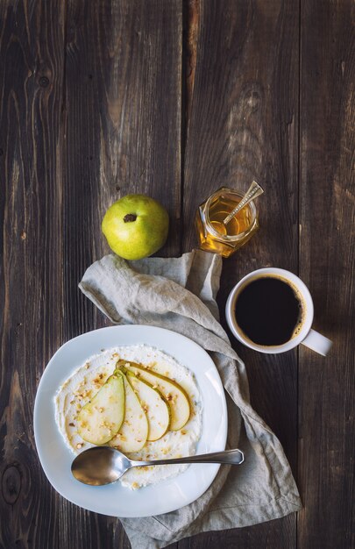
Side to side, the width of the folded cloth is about 0.20 m.
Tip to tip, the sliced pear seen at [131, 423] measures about 0.08 m.
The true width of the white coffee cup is 0.09 m.
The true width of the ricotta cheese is 0.15 m.
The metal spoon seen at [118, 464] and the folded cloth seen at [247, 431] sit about 0.14 m from each other.
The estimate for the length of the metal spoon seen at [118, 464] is 0.18 m.
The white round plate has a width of 0.20 m.
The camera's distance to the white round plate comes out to 0.90 m.
